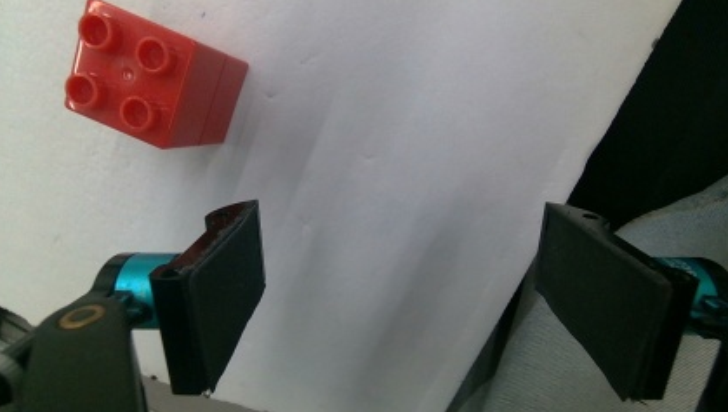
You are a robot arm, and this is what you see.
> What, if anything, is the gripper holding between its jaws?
Nothing
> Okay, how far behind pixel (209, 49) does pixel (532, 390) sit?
5.0 cm.
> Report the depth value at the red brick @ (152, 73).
9.7 cm.
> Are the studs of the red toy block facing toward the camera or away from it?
Toward the camera
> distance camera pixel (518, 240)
13.7 cm.
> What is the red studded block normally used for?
Building toy structures
